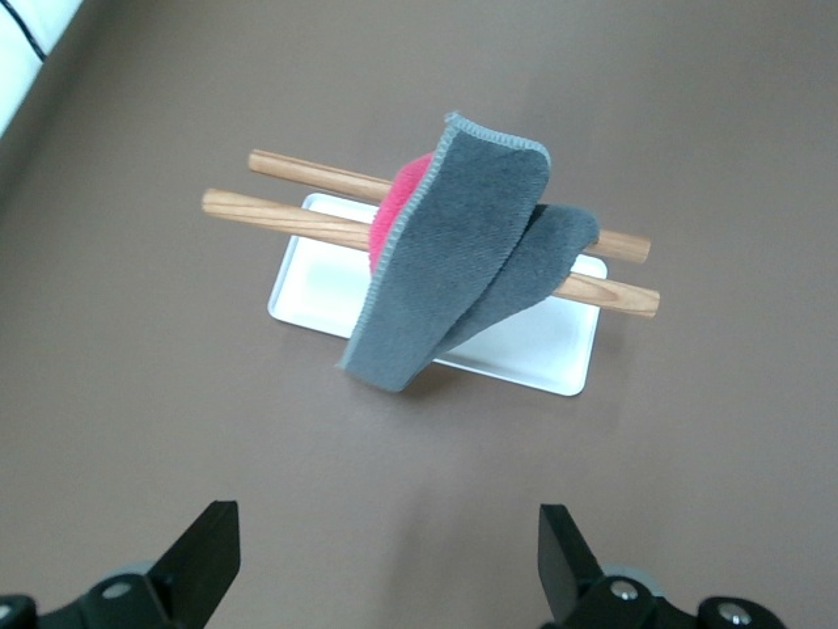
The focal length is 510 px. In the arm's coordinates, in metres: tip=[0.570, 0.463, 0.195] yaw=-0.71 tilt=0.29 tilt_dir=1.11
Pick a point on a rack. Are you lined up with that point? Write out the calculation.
Rack: at (605, 292)
Spot straight below the gripper: (430, 461)
Offset right in the image ≈ 0.095 m
Offset up in the image ≈ 0.088 m
Image right, in the arm's axes = (cos(yaw), sin(yaw)) = (cos(-0.71), sin(-0.71)) = (0.758, -0.652)
Image up, in the arm's axes = (-sin(yaw), cos(yaw)) = (0.652, 0.758)
Move = offset right × image right + offset up × image up = 0.095 × (0.758, -0.652) + 0.088 × (0.652, 0.758) = (0.129, 0.005) m
Target = tip + move = (0.570, 0.463) + (0.129, 0.005) = (0.699, 0.468) m
Length of the move = √(0.129² + 0.005²) = 0.129 m
Lined up (within 0.02 m)? 0.129 ≥ 0.02, so no
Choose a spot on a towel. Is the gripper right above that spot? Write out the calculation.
Towel: at (451, 261)
Spot straight below the gripper: (430, 461)
Offset right in the image ≈ 0.021 m
Offset up in the image ≈ 0.103 m
Image right, in the arm's axes = (cos(yaw), sin(yaw)) = (cos(-0.71), sin(-0.71)) = (0.758, -0.652)
Image up, in the arm's axes = (-sin(yaw), cos(yaw)) = (0.652, 0.758)
Move = offset right × image right + offset up × image up = 0.021 × (0.758, -0.652) + 0.103 × (0.652, 0.758) = (0.083, 0.064) m
Target = tip + move = (0.570, 0.463) + (0.083, 0.064) = (0.653, 0.527) m
Length of the move = √(0.083² + 0.064²) = 0.105 m
Lined up (within 0.02 m)? 0.105 ≥ 0.02, so no
